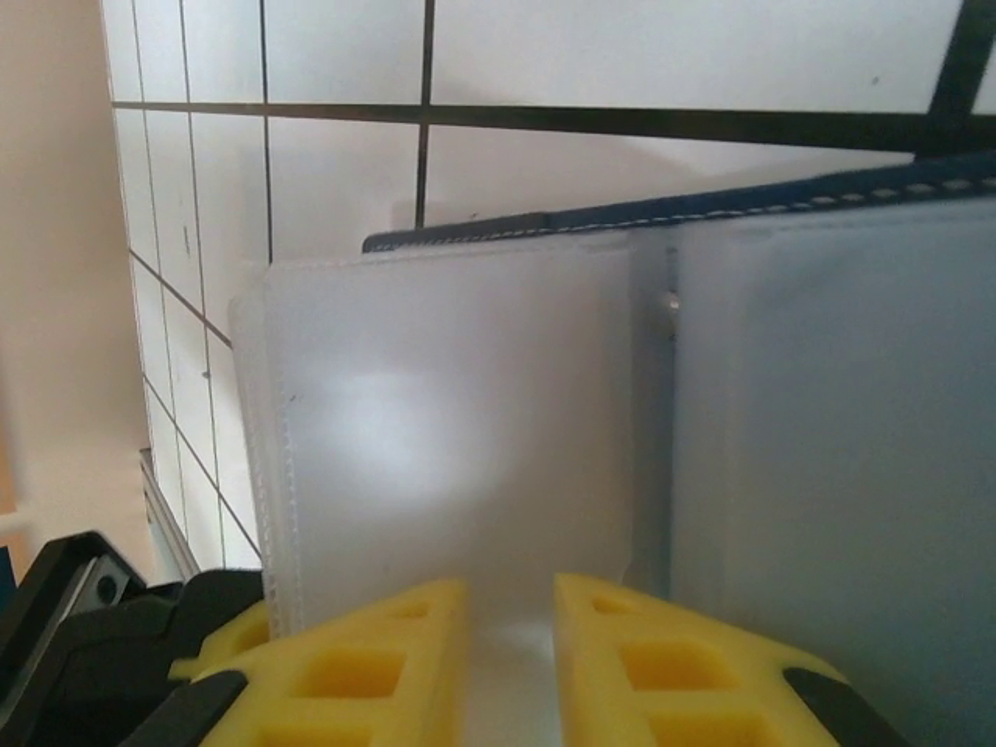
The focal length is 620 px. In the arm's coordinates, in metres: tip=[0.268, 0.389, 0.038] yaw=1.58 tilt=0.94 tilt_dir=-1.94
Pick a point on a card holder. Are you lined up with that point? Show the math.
Card holder: at (452, 422)
Going straight down, the gripper lands at: (513, 606)
Error right in the picture ≈ -0.008 m
Error up in the picture ≈ 0.028 m
Picture right, in the arm's axes = (cos(yaw), sin(yaw)) = (cos(1.58), sin(1.58)) = (-0.009, 1.000)
Picture up, in the arm's axes = (-sin(yaw), cos(yaw)) = (-1.000, -0.009)
Move = error right × picture right + error up × picture up = -0.008 × (-0.009, 1.000) + 0.028 × (-1.000, -0.009) = (-0.028, -0.008) m
Goal = tip + move = (0.268, 0.389) + (-0.028, -0.008) = (0.240, 0.381) m
Length of the move = √((-0.028)² + (-0.008)²) = 0.029 m
Lined up (within 0.02 m)? 0.029 ≥ 0.02, so no
